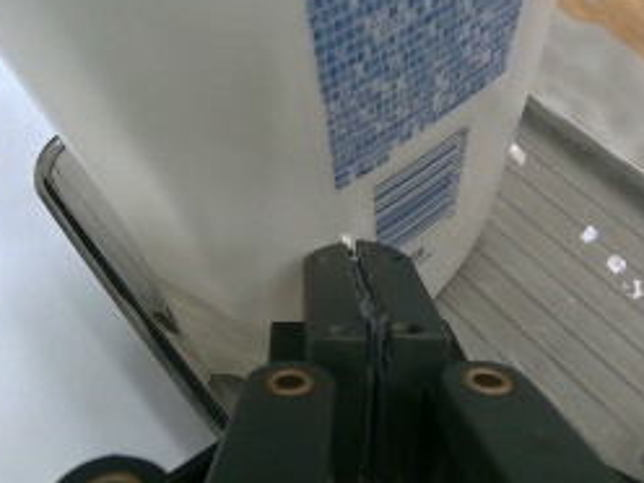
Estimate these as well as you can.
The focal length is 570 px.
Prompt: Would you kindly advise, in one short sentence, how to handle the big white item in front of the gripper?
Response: Please grip it gently and evenly, so that its surface isn't dented or torn.

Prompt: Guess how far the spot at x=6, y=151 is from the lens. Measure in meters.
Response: Around 0.212 meters.

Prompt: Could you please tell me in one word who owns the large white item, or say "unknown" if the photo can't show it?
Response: Unknown

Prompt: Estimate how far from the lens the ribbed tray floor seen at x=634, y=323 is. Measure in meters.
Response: Around 0.165 meters.

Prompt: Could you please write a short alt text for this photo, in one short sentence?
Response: A dark gripper points at a large white item with blue printing, with a grey ribbed surface beside it.

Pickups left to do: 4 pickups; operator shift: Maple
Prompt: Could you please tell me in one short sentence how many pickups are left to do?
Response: There are 4 pickups left to do.

